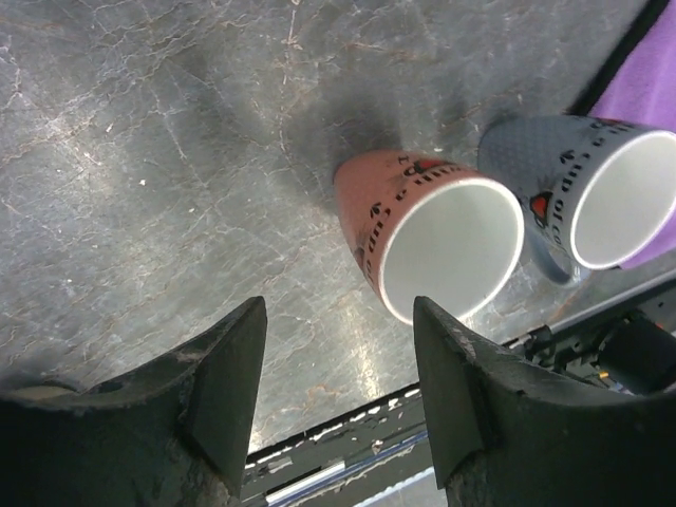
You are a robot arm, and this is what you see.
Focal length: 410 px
[INFO] the point at (493, 44) camera depth: 22.5 centimeters
[INFO] distance from camera to the point at (487, 436): 7.4 centimeters
[INFO] Distance (the point at (493, 44), the point at (597, 113)): 9.3 centimeters
[INFO] the point at (394, 192) depth from viewpoint: 15.9 centimeters
[INFO] front-most of the point at (262, 100), the point at (597, 113): the point at (262, 100)
[INFO] est. distance the point at (394, 192) to the point at (209, 276): 12.3 centimeters
